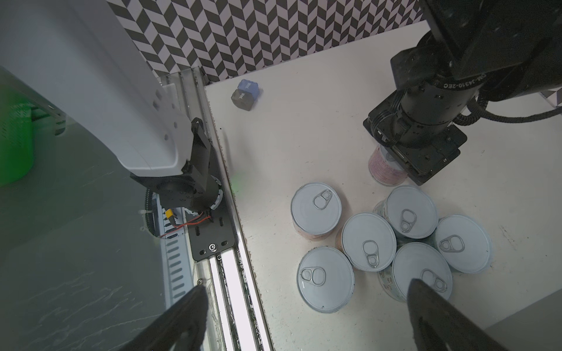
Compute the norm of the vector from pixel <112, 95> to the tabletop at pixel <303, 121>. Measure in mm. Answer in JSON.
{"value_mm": 312}

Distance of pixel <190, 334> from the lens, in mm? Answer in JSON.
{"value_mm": 84}

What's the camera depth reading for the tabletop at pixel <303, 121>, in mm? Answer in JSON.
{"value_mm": 411}

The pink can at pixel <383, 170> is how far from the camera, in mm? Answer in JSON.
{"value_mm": 325}

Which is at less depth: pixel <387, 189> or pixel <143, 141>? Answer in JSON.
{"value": "pixel <143, 141>"}

